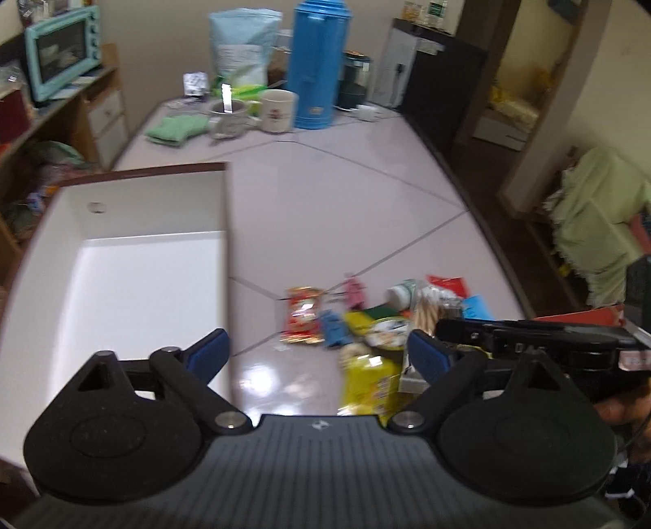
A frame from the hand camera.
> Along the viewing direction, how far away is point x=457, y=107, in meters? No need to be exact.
0.97 m
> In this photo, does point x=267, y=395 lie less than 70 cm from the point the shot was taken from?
Yes
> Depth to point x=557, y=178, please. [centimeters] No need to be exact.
159 cm
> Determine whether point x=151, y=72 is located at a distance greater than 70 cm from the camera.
Yes
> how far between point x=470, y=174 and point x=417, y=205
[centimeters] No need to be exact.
207 cm
